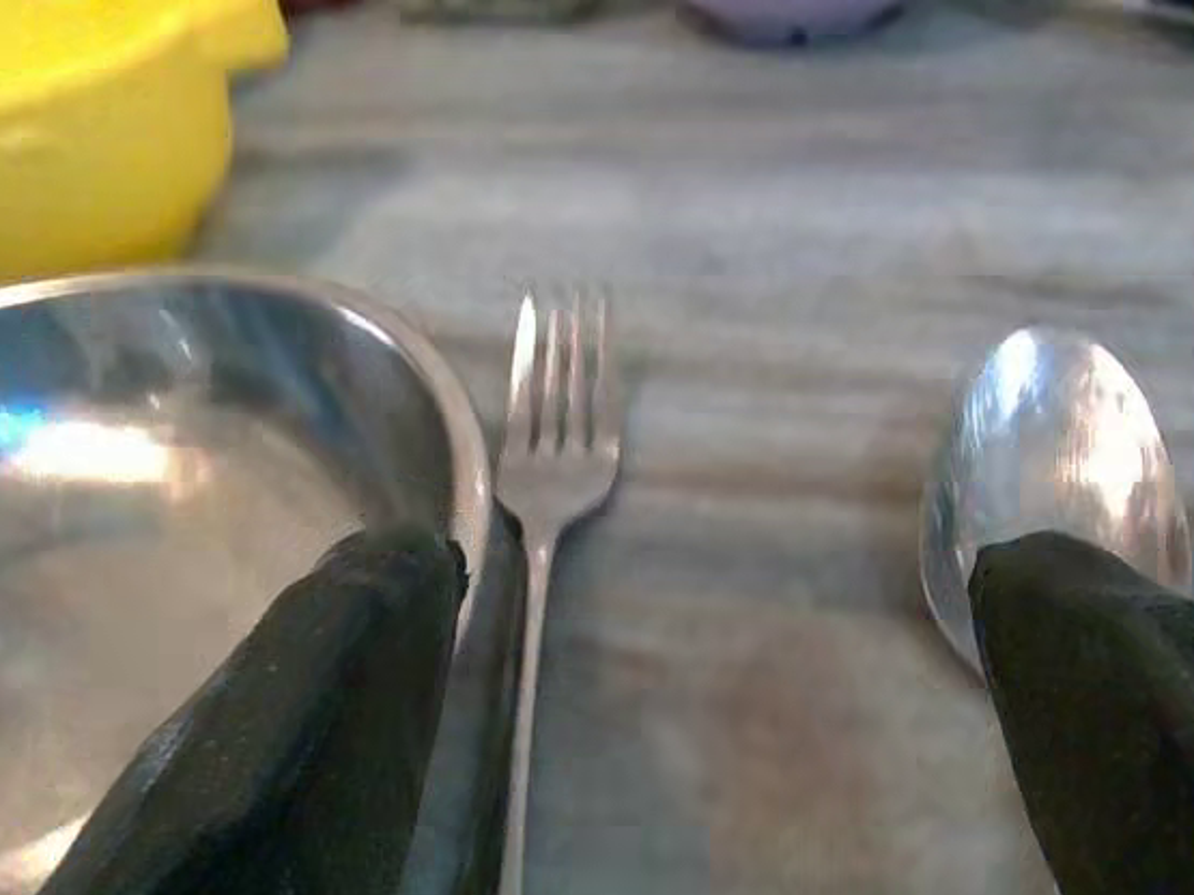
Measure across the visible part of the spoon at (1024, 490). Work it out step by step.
Real span ≈ 4.1 cm
Edges: (920, 532), (1158, 438)
Span in pixels = √((1158 − 920)² + (532 − 438)²) = 256 px
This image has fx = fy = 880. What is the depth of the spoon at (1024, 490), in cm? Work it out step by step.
Depth = focal length × real span / span in pixels = 880 × 4.1 / 256 = 14.1 cm
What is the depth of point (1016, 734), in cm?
9.0
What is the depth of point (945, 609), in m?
0.137
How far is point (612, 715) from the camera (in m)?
0.128
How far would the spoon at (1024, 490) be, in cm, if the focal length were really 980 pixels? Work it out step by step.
Depth = focal length × real span / span in pixels = 980 × 4.1 / 256 = 15.7 cm
